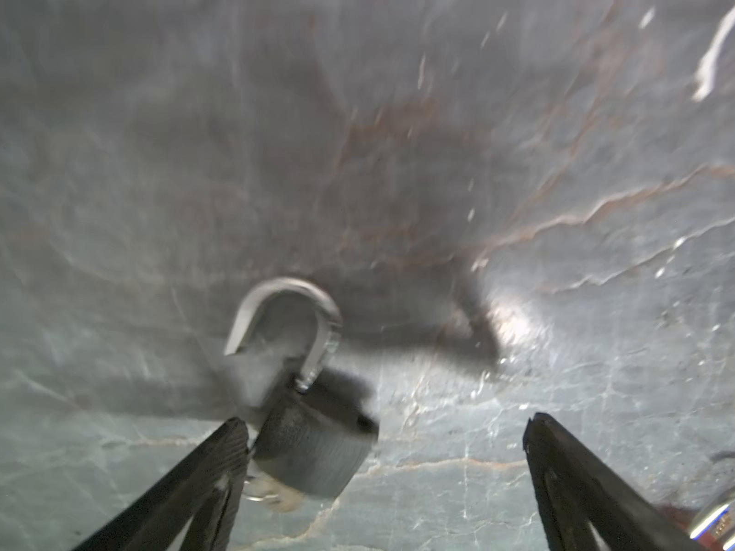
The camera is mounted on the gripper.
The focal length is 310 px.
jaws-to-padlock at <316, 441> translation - Left by 0.021 metres / down by 0.001 metres / forward by 0.000 metres.
